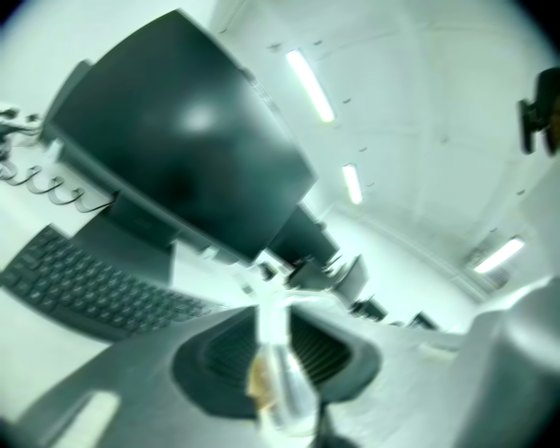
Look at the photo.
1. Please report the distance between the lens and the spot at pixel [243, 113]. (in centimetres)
24
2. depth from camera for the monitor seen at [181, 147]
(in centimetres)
21
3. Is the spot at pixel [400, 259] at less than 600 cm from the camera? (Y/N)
Y
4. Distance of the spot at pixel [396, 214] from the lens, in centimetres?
308
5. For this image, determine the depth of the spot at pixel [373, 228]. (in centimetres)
347
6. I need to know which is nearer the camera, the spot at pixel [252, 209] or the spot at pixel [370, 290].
spot at pixel [252, 209]
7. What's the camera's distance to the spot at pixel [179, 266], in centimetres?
32
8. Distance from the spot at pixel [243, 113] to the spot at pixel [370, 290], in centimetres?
373
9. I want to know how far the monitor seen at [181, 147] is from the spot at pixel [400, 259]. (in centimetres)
414
